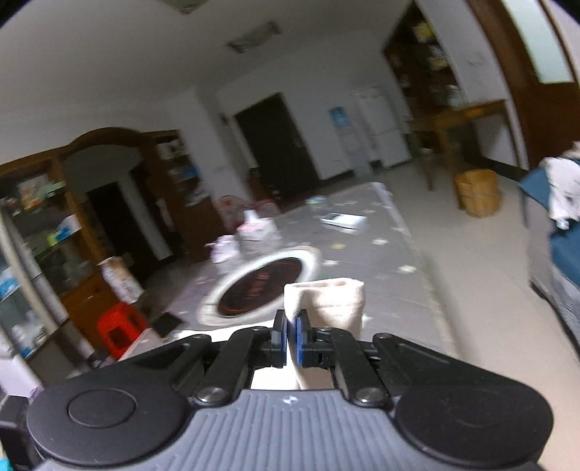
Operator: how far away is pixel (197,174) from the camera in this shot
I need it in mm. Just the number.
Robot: 4260
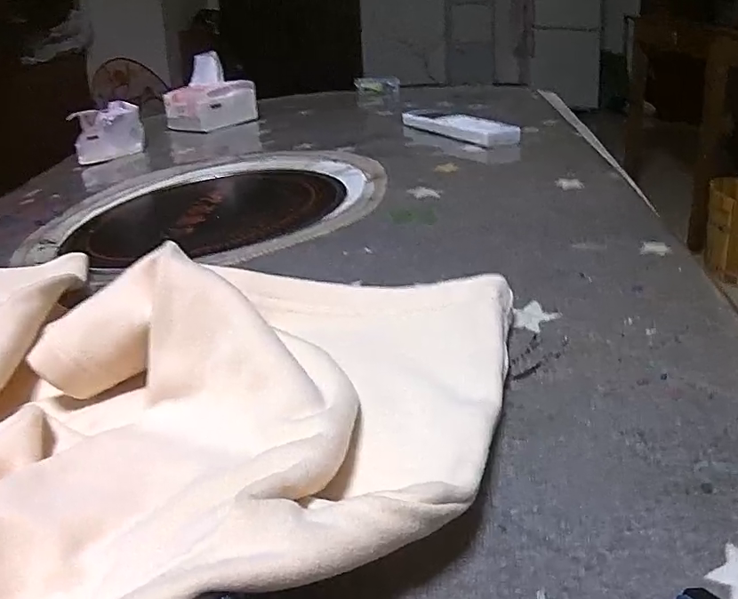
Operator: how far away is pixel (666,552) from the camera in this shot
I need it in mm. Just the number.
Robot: 168
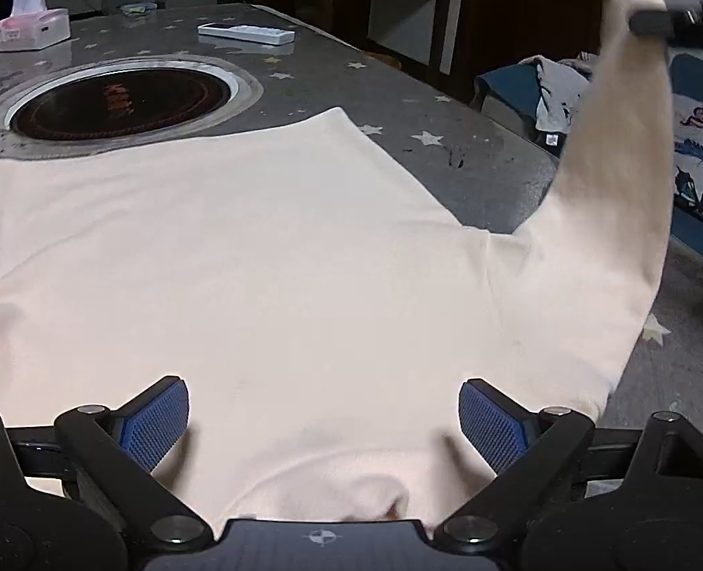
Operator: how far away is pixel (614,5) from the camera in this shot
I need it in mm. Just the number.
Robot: 211
